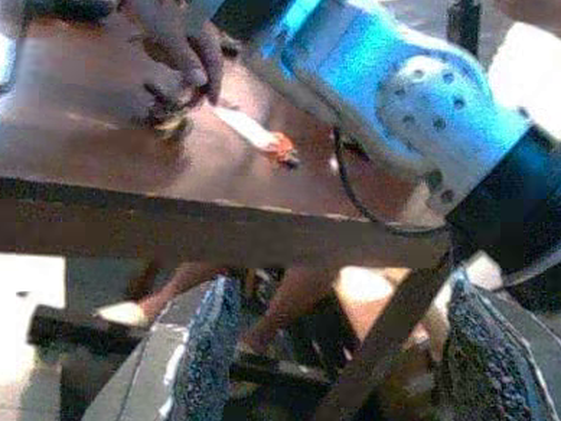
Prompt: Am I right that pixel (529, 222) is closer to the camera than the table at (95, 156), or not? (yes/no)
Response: yes

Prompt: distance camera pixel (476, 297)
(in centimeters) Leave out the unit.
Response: 10.3

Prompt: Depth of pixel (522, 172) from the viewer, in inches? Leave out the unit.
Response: 8.7

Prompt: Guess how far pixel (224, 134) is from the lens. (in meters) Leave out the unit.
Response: 0.531

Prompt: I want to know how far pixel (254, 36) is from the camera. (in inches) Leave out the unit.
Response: 9.4

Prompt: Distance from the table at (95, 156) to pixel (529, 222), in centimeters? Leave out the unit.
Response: 26.8

